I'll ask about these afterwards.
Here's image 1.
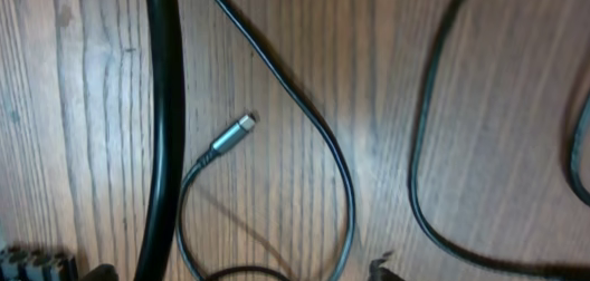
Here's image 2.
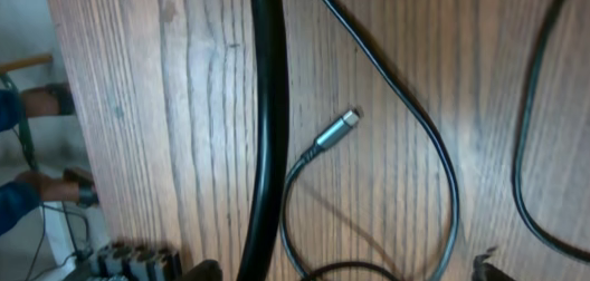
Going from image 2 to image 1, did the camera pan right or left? Right
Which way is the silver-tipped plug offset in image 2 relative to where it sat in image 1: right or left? Right
